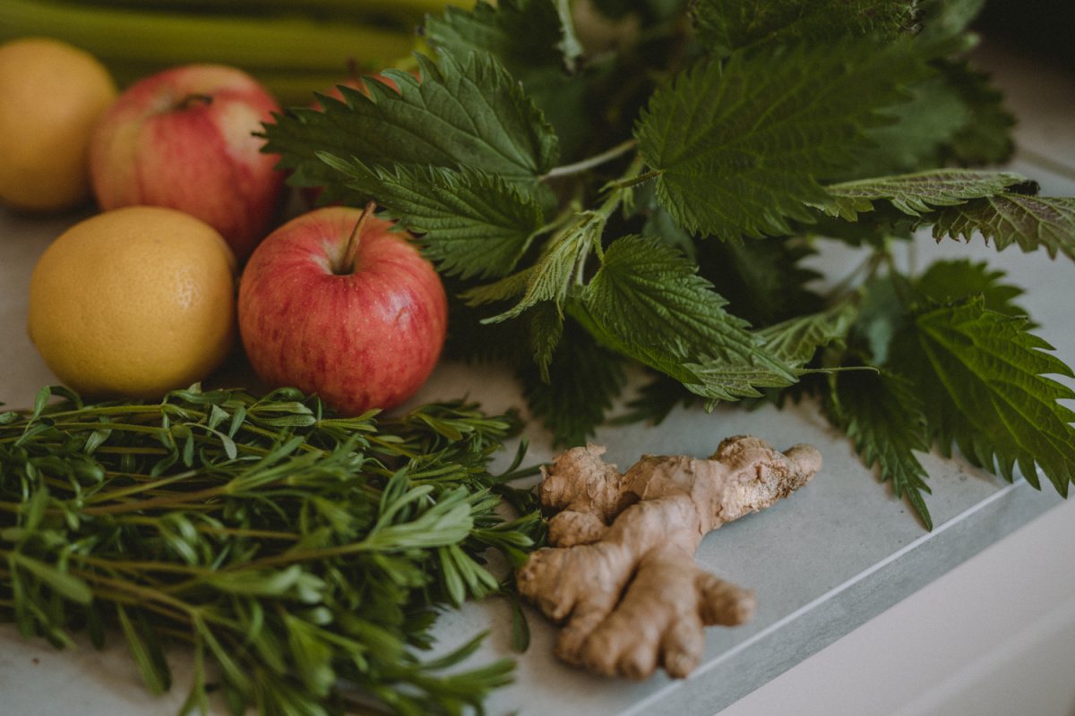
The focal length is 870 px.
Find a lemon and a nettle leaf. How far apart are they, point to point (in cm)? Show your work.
Lemon: pixel (133, 302), depth ≈ 30.1 cm
Nettle leaf: pixel (767, 131), depth ≈ 27.1 cm
Gap across the image ≈ 21.9 cm
Depth gap = 30.1 - 27.1 = 3.0 cm
Total distance = √(gap across the image² + depth gap²) = √(21.9² + 3.0²) = 22.1 cm
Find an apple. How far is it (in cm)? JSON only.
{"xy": [343, 310], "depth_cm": 29.2}
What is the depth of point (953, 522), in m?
0.302
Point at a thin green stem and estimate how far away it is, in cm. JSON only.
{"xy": [592, 160], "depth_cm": 34.8}
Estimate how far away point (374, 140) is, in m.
0.327
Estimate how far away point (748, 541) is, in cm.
29.4
